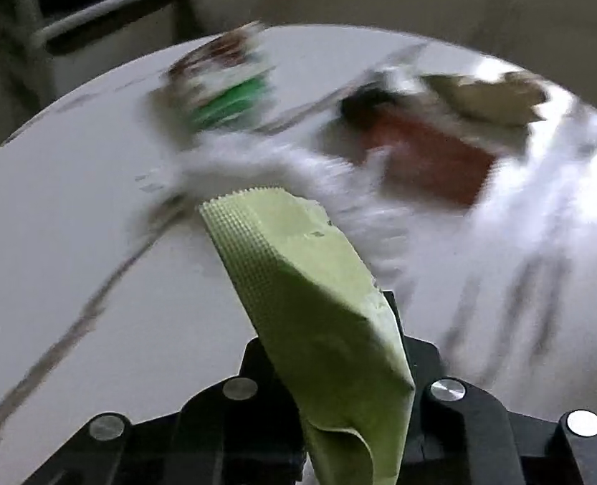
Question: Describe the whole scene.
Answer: A black gripper with round silver fasteners holds a yellow-green wrapper above a white table with a curved edge and dark veins. Behind it are a crumpled clear or white plastic piece, a reddish box-like item, a brownish crumpled piece and a wrapper with green on it. The background is dim and the items on the table are blurred.

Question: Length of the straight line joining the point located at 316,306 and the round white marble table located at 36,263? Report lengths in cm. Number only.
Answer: 20.8

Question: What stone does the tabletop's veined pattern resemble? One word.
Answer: Marble

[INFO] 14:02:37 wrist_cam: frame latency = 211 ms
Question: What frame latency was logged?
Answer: The logged frame latency was 211 ms.

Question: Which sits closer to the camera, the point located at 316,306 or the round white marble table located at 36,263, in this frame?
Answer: point located at 316,306

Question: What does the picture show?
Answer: A black gripper holds a crumpled yellow-green wrapper over a white table with blurry litter on it.

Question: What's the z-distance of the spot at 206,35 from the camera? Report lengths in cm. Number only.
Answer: 83.3

